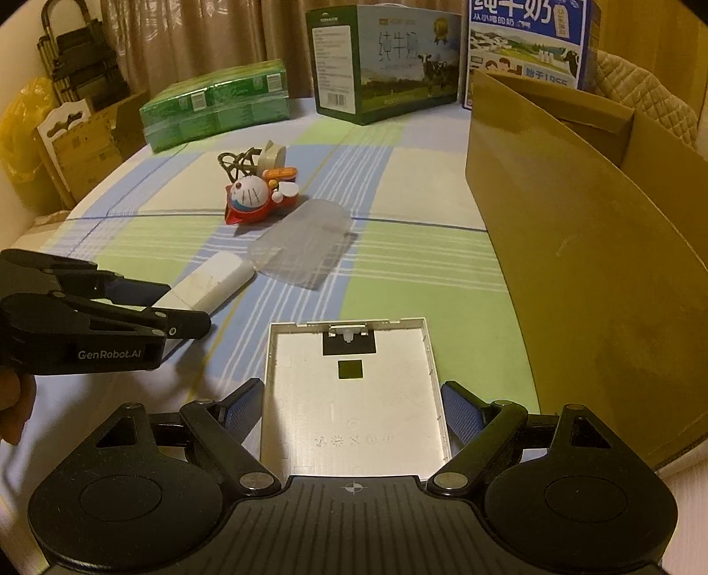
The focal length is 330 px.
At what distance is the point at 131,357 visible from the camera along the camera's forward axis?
130 millimetres

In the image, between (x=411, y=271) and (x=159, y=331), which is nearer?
(x=159, y=331)

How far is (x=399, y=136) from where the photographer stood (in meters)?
0.43

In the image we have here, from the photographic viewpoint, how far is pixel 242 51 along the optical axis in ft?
3.75

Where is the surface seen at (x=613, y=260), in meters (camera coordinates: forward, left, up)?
(0.094, -0.097, 0.017)

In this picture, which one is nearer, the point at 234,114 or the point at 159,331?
the point at 159,331

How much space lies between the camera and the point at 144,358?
13.7cm

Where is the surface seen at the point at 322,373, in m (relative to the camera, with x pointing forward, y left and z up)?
(0.151, 0.014, -0.031)

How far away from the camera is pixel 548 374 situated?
6.02 inches

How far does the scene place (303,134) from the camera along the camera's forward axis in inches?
17.69

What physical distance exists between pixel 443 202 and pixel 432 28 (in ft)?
1.29

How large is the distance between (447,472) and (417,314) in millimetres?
159

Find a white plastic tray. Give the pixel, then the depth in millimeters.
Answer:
(352, 399), 142 millimeters

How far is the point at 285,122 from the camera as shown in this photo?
0.50 meters

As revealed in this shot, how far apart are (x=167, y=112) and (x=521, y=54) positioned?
60.3 cm

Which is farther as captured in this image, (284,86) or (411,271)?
(284,86)

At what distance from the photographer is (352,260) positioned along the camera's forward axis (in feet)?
0.83

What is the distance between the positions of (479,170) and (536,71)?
0.33m
